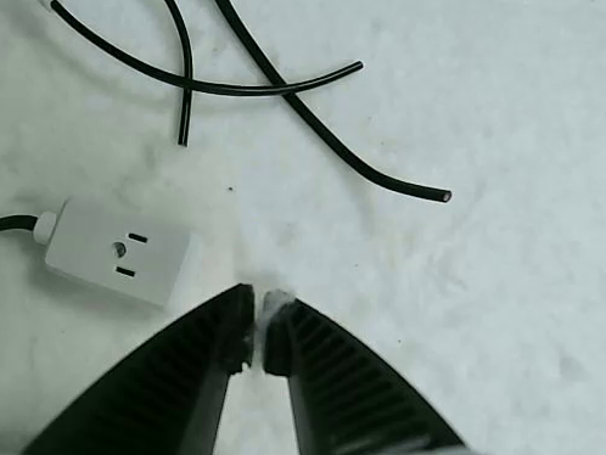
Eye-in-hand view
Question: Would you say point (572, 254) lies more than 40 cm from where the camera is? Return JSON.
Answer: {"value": false}

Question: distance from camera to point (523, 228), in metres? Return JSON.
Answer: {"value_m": 0.212}

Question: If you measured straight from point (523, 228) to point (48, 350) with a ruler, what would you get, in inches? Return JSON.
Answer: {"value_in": 7.1}

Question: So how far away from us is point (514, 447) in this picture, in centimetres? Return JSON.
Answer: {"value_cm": 19.7}

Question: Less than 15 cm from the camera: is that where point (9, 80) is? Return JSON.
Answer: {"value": false}

